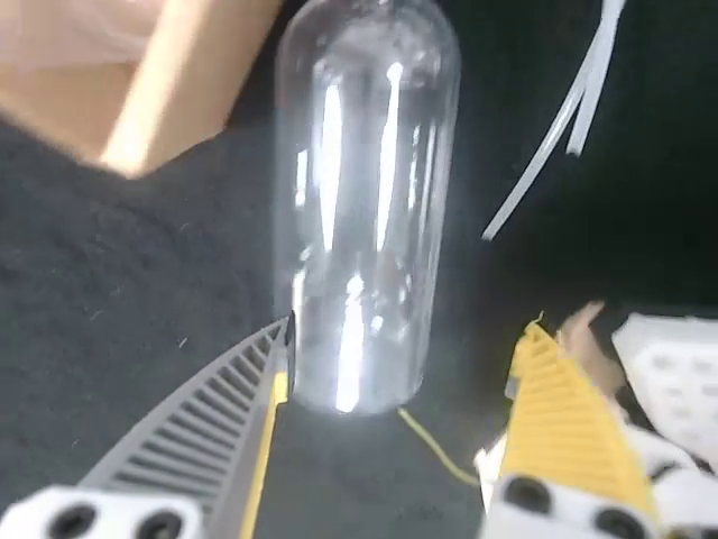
Operator: Any idea how far point <221, 165> is from point <550, 96> in m? Tell me briefly.
Robot: A straight line from point <221, 165> to point <550, 96> would be 0.096 metres long.
Operator: How far is the box at pixel <168, 80> from me, looking through this camera in m? Tell me briefly.
Robot: Along the camera's viewing axis, the box at pixel <168, 80> is 0.097 metres out.
Operator: For this image, determine the depth of the tubes at pixel <589, 104>. Measure in m. Tell me briefly.
Robot: Relative to the camera, the tubes at pixel <589, 104> sits at a depth of 0.137 metres.
Operator: In this picture, how far from the camera is point <229, 220> in m? Tell me briefly.
Robot: Point <229, 220> appears at a camera distance of 0.162 metres.
